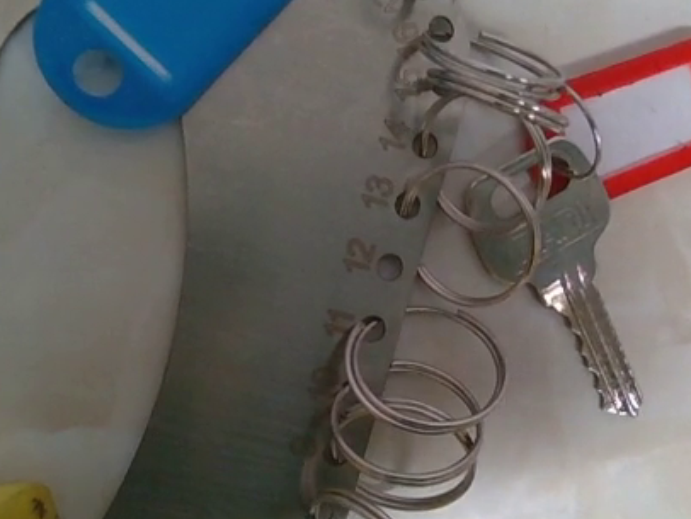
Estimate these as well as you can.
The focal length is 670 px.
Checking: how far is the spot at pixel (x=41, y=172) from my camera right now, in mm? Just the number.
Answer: 94
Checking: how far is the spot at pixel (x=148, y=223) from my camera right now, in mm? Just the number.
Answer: 98
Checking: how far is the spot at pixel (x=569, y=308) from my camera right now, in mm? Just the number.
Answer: 116
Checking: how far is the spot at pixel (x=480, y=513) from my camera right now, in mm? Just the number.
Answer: 114
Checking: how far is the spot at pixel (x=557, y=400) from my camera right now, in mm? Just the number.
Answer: 117
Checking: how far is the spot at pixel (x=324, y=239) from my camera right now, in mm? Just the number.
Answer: 105
